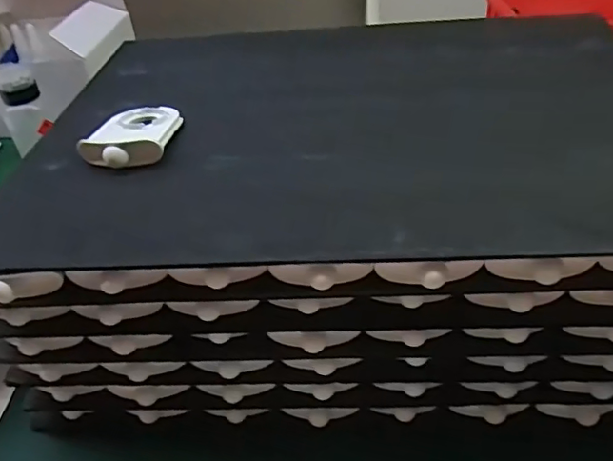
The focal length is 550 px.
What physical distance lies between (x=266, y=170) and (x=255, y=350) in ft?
0.386

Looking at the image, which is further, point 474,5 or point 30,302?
point 474,5

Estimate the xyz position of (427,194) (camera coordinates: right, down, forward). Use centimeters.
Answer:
(7.3, -2.1, 33.1)

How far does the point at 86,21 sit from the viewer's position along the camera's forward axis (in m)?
0.804

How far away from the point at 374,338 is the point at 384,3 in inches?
42.07

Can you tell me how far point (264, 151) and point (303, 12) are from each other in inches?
60.53

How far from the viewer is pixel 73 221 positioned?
350 millimetres

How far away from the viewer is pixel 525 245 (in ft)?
0.950

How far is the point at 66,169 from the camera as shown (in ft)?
1.270

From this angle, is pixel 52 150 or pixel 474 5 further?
pixel 474 5

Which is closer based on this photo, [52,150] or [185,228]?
[185,228]

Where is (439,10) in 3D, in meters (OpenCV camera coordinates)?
(0.268, -0.442, 1.111)

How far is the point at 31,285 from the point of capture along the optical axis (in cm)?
31.9

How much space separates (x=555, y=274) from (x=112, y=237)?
0.824 feet

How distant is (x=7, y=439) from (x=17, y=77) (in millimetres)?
482

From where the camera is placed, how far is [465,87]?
0.438 m

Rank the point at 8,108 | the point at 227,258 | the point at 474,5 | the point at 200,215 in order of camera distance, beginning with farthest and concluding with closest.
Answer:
the point at 474,5 > the point at 8,108 > the point at 200,215 > the point at 227,258

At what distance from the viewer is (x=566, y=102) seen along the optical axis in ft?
1.309

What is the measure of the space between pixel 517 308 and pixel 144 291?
0.705 feet

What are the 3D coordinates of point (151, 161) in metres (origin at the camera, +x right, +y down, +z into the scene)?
(-0.107, -0.048, 0.381)

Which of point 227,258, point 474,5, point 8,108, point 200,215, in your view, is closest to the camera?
point 227,258

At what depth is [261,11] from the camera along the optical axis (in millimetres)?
1714

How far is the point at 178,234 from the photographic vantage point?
0.321m
